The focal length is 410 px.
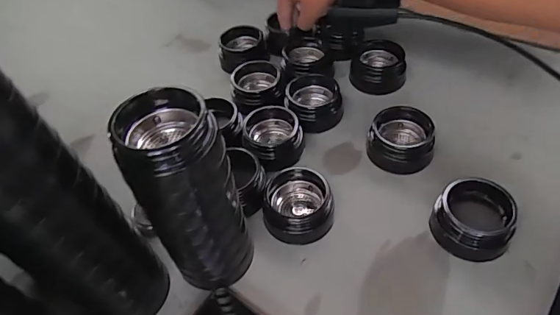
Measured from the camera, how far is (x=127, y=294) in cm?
30.2

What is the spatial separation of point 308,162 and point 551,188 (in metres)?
0.22

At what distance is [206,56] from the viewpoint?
559mm

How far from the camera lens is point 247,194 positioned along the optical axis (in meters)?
0.39

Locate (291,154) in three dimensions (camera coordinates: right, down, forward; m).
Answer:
(0.012, -0.003, 0.419)

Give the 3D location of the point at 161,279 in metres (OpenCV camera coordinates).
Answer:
(-0.096, 0.098, 0.335)

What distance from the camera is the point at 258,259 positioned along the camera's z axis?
13.80 inches

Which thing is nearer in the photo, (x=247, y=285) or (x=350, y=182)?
(x=247, y=285)

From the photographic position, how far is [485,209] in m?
0.37

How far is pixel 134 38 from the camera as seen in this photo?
0.59 meters

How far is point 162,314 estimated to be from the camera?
330 millimetres

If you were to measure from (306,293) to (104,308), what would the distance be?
0.493ft

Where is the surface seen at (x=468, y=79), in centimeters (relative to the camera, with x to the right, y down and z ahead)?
(21.4, -8.9, 47.2)

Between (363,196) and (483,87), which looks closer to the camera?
(363,196)

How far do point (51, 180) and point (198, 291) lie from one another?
0.537ft

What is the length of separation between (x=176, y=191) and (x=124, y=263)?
8.8 cm

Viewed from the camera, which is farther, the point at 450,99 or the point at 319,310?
the point at 450,99

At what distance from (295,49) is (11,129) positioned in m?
0.37

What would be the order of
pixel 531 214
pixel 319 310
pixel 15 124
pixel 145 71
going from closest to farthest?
pixel 15 124 < pixel 319 310 < pixel 531 214 < pixel 145 71

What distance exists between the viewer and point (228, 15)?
1.975 feet

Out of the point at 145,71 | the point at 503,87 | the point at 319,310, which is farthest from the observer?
the point at 145,71

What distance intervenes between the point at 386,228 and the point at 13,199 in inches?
10.96

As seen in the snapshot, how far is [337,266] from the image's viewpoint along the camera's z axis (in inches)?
13.57
